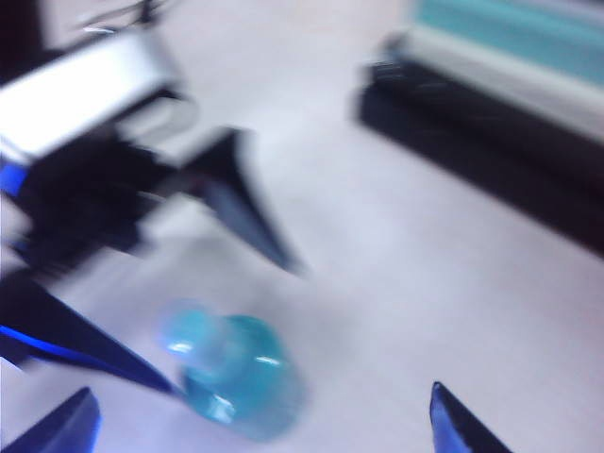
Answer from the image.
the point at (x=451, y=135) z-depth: 29.5 centimeters.
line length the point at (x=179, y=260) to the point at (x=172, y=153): 11.4 centimeters.
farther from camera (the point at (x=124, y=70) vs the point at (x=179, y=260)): The point at (x=179, y=260).
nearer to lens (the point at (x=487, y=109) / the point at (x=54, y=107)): The point at (x=54, y=107).
